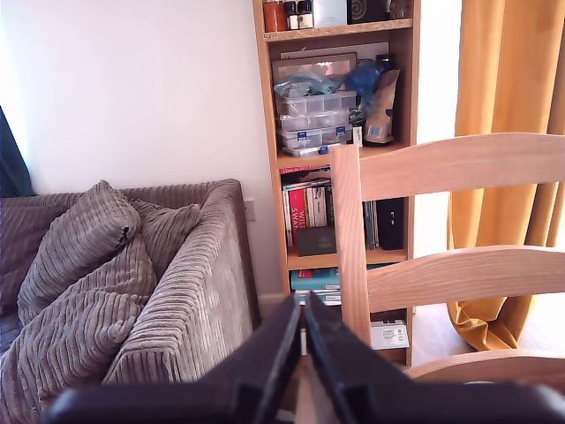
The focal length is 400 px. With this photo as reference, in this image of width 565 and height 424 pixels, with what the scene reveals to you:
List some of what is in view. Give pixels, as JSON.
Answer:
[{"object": "grey corduroy sofa", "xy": [168, 300]}]

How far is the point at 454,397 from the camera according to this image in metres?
0.054

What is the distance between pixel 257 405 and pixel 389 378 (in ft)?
0.087

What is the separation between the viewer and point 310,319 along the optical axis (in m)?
0.110

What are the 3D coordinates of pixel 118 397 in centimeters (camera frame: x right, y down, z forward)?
(-2.3, 2.6, 5.6)

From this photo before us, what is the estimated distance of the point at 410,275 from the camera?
45.8 centimetres

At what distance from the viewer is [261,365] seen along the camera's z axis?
85mm

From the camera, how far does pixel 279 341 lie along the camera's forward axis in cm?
9.6

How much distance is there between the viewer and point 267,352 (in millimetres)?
91

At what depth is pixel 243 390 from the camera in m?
0.060

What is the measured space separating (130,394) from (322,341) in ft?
0.163

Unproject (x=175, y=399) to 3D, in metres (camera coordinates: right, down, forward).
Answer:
(-0.015, 0.026, 0.055)

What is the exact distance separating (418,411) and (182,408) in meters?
0.031

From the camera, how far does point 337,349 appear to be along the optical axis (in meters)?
0.091
